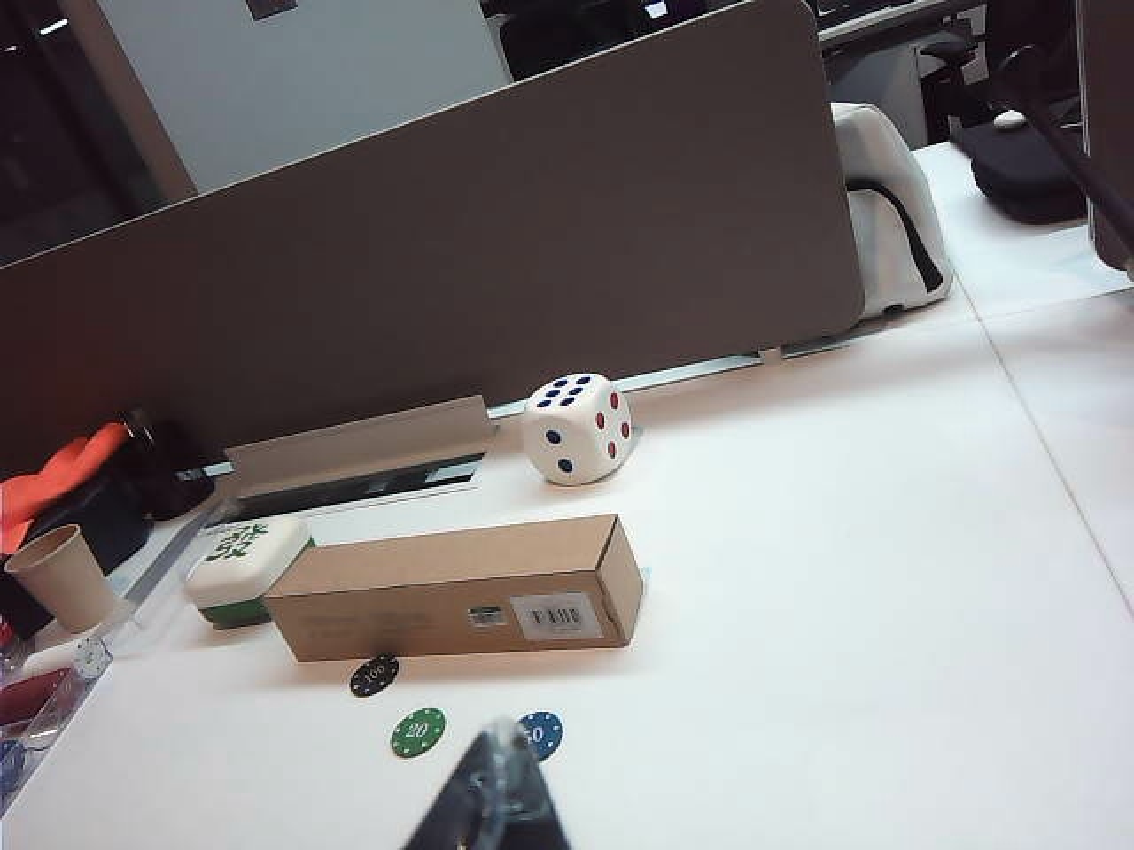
Prompt: Should a planner that only sees the right half of the picture be able to grasp the black chip at (376, 673)? Answer in JSON.
Response: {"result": "no"}

Prompt: Which is safer from a crop that removes the top part of the photo, the blue chip at (541, 725) or the dice at (576, 417)? Answer in JSON.
Response: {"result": "the blue chip"}

Prompt: Seen from the camera, does reaching the dice at (576, 417) from its left put the hand between the black chip at (376, 673) and the dice at (576, 417)? Answer in JSON.
Response: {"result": "yes"}

Prompt: With scissors working down from the picture's top, which of the blue chip at (541, 725) or the dice at (576, 417) do they reach first? Answer in JSON.
Response: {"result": "the dice"}

